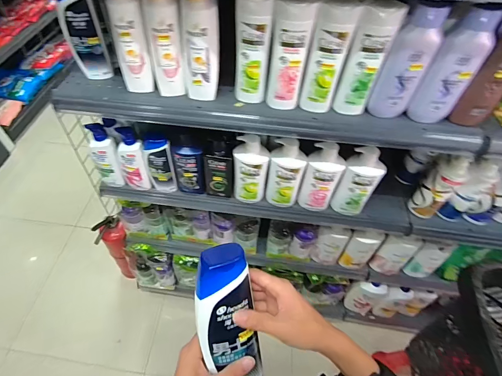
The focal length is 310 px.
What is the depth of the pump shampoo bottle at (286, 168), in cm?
81.0
